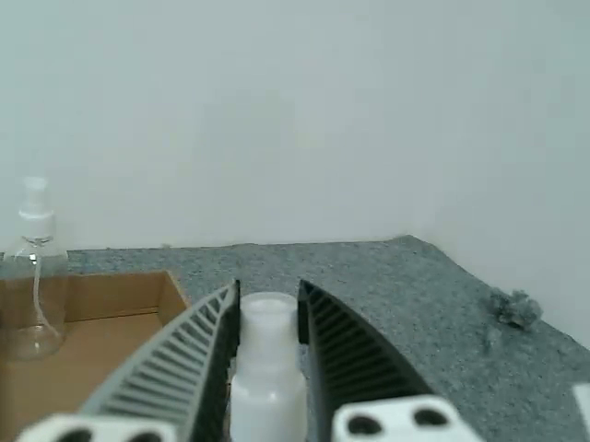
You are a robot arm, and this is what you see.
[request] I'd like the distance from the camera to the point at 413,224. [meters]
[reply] 0.828m
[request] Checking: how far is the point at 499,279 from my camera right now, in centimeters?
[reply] 71.3cm
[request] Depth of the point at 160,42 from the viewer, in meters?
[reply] 0.443m
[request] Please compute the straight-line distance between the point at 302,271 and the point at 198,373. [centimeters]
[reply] 52.0cm
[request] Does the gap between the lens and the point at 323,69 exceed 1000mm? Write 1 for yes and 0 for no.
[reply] 0
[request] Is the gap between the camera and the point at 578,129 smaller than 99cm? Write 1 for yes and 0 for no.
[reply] 1
